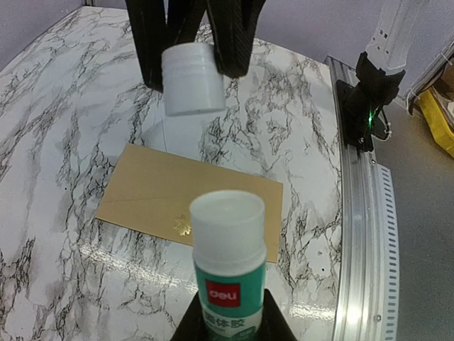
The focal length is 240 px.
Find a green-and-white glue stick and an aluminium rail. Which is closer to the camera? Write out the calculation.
Green-and-white glue stick: at (228, 263), depth ≈ 5.0 cm
Aluminium rail: at (362, 235), depth ≈ 31.7 cm
Compare the depths: 5.0 < 31.7
Closer to the camera: green-and-white glue stick
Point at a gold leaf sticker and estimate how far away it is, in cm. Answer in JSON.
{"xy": [183, 226], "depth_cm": 26.6}
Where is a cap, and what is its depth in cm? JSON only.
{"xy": [190, 79], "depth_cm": 6.3}
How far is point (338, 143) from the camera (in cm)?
39.7
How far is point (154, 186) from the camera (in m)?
0.281
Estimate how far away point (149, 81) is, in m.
0.070
